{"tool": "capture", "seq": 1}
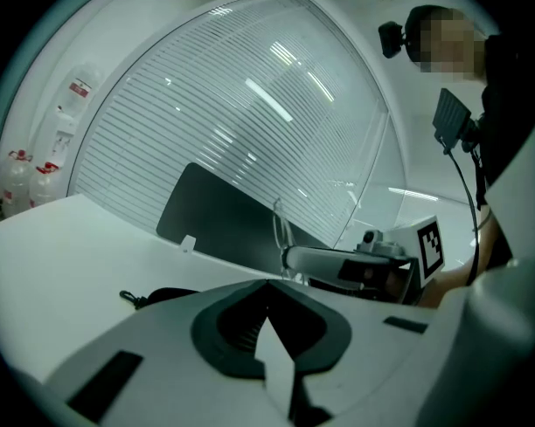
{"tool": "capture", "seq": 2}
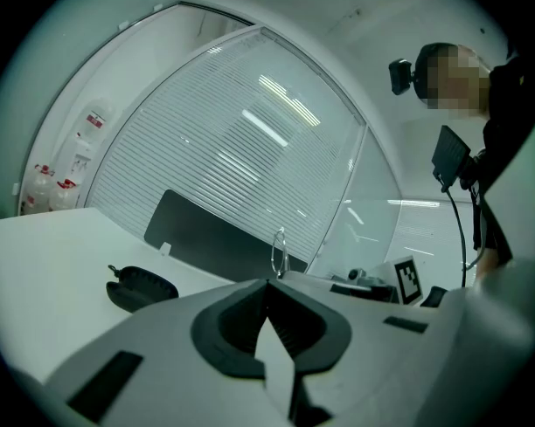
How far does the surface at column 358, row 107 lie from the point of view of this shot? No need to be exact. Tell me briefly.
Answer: The depth is 0.85 m.
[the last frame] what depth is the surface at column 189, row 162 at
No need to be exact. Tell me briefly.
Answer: Depth: 0.46 m.
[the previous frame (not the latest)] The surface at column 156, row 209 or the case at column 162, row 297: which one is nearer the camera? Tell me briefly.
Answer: The case at column 162, row 297 is nearer.
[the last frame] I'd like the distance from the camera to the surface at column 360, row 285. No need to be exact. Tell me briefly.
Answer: That's 0.14 m.
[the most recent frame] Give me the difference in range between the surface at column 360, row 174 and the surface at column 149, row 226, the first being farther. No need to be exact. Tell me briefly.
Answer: 0.50 m farther.
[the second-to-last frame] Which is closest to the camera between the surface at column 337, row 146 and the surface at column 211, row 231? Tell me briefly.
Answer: The surface at column 211, row 231 is the nearer one.
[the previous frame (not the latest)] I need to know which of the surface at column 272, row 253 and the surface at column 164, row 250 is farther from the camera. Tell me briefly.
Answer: My answer is the surface at column 272, row 253.
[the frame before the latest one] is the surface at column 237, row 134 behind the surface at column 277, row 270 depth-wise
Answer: no
